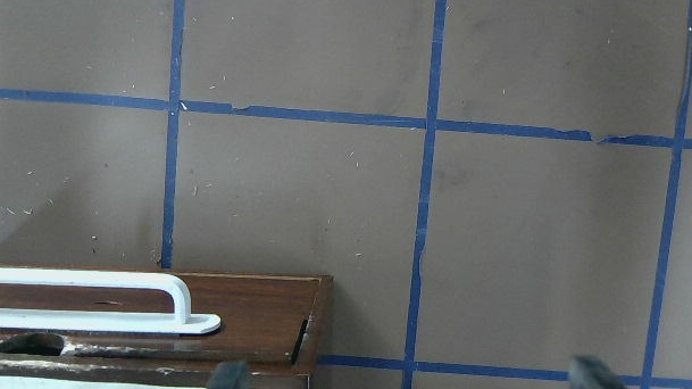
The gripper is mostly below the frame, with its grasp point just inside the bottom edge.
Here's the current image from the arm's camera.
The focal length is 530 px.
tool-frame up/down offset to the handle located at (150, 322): Down 6 centimeters.
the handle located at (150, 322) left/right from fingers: Left 16 centimeters.
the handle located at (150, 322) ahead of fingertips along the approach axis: 20 centimeters.
